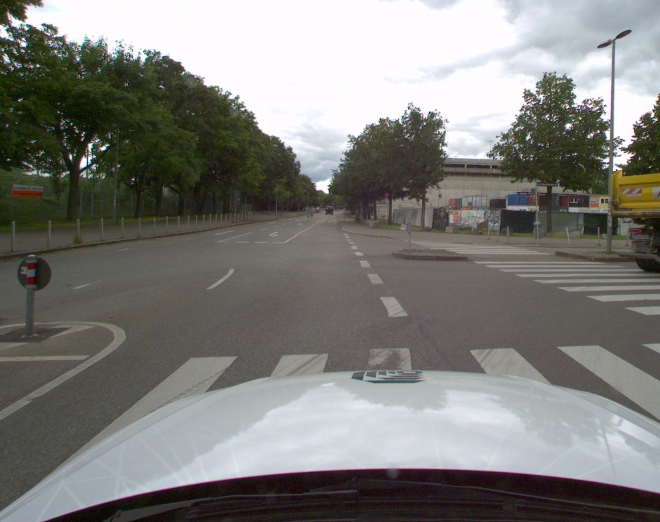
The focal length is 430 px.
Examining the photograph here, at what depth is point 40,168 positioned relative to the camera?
27.3m

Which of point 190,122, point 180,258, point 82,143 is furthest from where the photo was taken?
point 190,122

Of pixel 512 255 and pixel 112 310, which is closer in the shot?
pixel 112 310

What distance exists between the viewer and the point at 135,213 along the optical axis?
38.0 meters

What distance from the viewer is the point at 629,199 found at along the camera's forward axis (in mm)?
10047

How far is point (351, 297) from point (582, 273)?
6.60m

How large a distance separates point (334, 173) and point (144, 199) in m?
21.1

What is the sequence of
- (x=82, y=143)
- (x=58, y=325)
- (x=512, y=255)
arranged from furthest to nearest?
1. (x=82, y=143)
2. (x=512, y=255)
3. (x=58, y=325)

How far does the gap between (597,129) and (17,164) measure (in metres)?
34.5

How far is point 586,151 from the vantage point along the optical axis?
24.8 meters

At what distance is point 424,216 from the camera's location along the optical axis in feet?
121

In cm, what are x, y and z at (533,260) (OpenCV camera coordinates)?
(683, -1, 1379)

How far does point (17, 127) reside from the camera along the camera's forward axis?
21581 millimetres

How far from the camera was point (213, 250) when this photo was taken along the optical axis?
17.1m

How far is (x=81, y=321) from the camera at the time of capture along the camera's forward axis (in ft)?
21.5

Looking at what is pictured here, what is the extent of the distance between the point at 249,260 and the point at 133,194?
3346cm

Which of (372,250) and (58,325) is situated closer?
(58,325)

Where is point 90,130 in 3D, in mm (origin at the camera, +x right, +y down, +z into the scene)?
(-14728, -8123, 28212)

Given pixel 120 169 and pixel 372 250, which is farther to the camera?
pixel 120 169

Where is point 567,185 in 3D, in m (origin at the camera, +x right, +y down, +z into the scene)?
(15.46, -4.74, 26.03)

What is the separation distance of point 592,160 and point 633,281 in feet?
75.4

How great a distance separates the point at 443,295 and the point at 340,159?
4643 cm

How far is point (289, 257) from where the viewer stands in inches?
578
